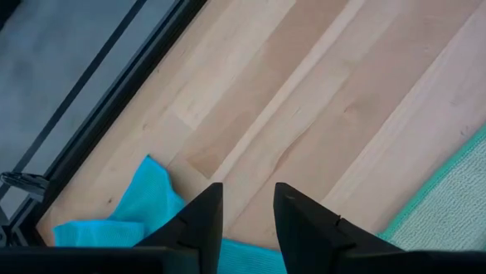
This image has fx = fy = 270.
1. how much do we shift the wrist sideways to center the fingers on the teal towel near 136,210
102 millimeters to the left
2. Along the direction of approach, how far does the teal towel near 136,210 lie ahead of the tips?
approx. 143 millimeters
